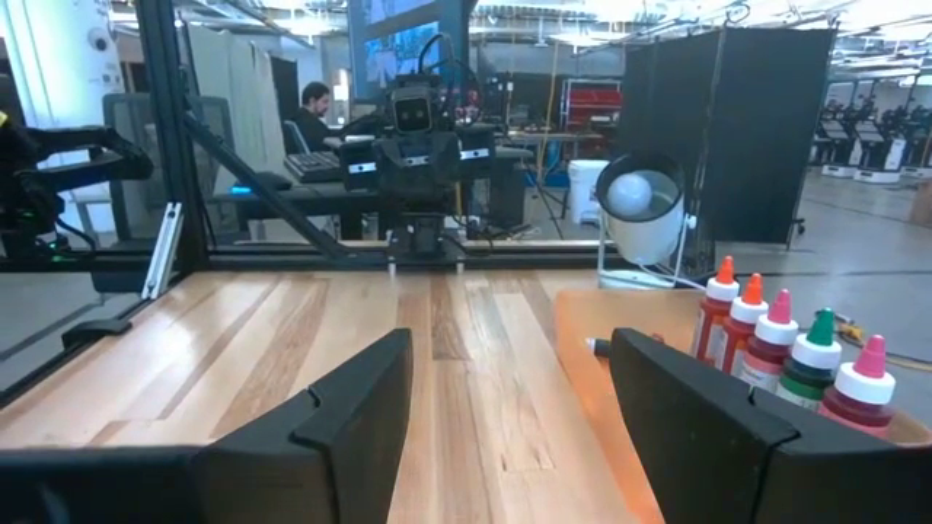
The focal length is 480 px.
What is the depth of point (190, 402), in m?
0.41
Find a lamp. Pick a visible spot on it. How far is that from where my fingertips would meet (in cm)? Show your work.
Where the fingertips would meet: pixel (513, 345), depth ~ 10.9 cm
Lamp: pixel (645, 220), depth ~ 62.5 cm
Ahead = object depth - fingertip depth = 62.5 - 10.9 = 51.6 cm
Right of the fingertips ~ 22.5 cm
Down from the fingertips ~ -7.7 cm
Total distance = sqrt(ahead**2 + right**2 + down**2) = sqrt(51.6**2 + 22.5**2 + (-7.7)**2) = 56.8 cm
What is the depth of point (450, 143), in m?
0.56
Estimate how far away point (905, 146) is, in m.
4.41
